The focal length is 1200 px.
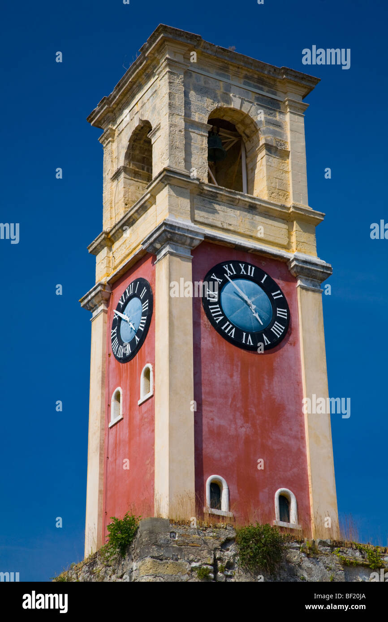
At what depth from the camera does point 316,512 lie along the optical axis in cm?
2820

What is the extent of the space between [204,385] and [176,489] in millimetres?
2900

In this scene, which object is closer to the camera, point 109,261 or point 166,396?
point 166,396

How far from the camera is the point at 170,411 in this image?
2717 cm

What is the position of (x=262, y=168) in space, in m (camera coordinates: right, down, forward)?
(1.87, -3.91, 32.78)

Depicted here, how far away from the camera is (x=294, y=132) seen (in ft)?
110

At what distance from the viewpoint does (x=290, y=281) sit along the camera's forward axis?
31.0 metres

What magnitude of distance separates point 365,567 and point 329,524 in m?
1.64

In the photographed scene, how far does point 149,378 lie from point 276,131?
866 centimetres

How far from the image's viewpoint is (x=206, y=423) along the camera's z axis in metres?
27.7

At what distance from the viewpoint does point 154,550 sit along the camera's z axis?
24.7 m

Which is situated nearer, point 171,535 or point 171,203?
point 171,535

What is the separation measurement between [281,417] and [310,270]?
4359 mm

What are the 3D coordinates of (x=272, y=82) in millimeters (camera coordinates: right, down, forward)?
(2208, -6460, 33781)

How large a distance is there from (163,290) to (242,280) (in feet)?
7.86

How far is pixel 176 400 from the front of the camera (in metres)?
27.4

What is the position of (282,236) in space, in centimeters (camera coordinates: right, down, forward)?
(232, -198, 3156)

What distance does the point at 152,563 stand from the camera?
24453 mm

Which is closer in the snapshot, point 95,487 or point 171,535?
point 171,535

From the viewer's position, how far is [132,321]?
30438 millimetres

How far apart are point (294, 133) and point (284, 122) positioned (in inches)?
16.8
